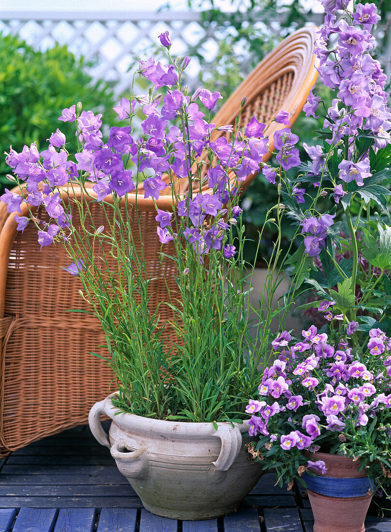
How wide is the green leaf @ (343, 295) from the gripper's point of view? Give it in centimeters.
Looks like 7.0 cm.
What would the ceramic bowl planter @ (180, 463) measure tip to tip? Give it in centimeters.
That's around 34.6 cm.
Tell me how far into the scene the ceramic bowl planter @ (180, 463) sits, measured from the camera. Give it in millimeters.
The camera is 1570 mm from the ceramic bowl planter @ (180, 463).
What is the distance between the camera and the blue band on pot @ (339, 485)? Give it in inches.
Roughly 60.7 in.
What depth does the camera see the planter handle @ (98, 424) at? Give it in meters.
1.709 m, roughly.
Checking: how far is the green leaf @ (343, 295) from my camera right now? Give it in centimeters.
It's roughly 162.9 cm from the lens.
